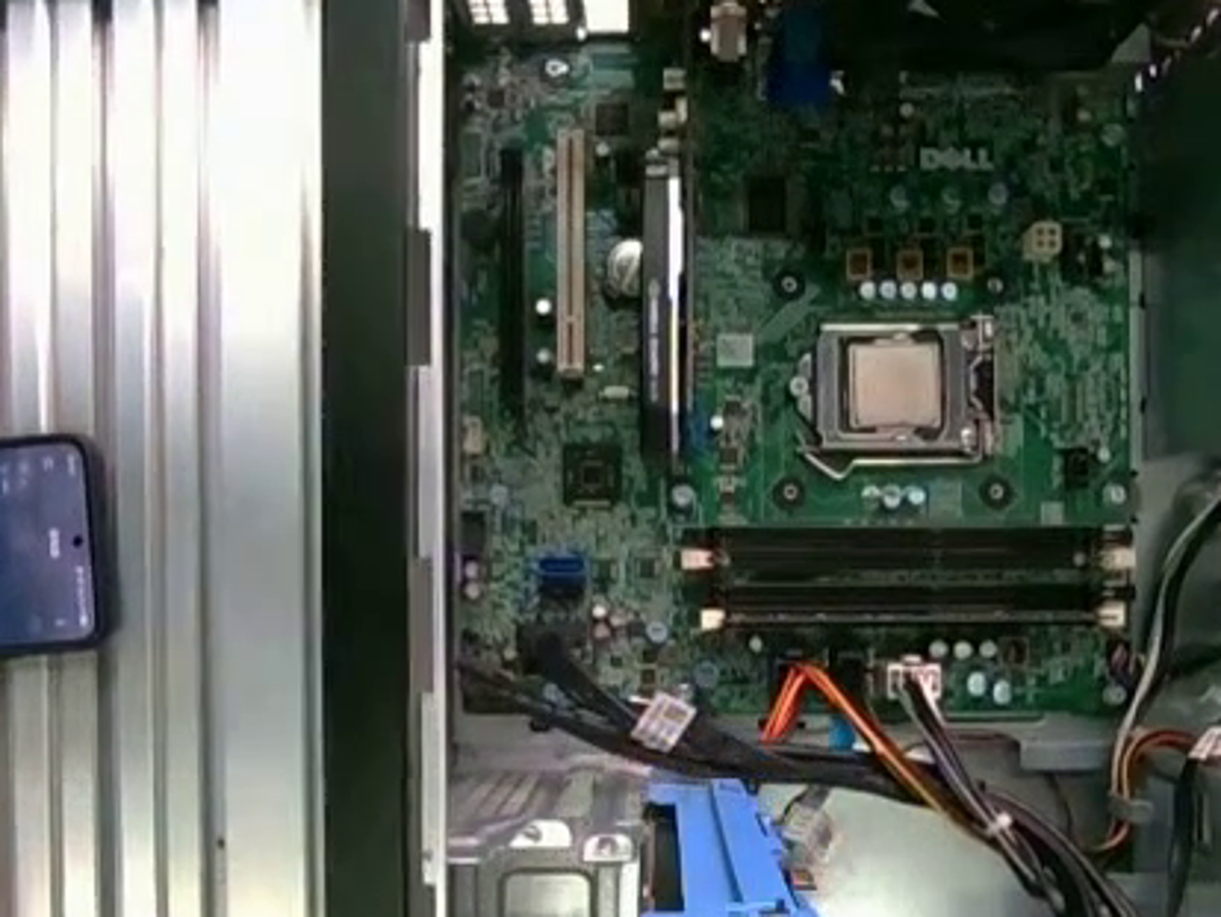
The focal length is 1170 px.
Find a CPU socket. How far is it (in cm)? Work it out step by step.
Pixel: (889, 390)
Opposite edges: (800, 394), (977, 390)
Size in the image = √((977 − 800)² + (394 − 390)²) = 177 px
Real size ≈ 6.3 cm
Depth = focal length × real size ÷ size in the image = 1170 × 6.3 ÷ 177 = 41.6 cm
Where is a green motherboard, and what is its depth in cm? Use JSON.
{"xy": [903, 252], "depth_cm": 41.5}
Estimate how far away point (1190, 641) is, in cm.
43.3
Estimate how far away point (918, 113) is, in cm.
42.2
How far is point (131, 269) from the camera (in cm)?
43.6
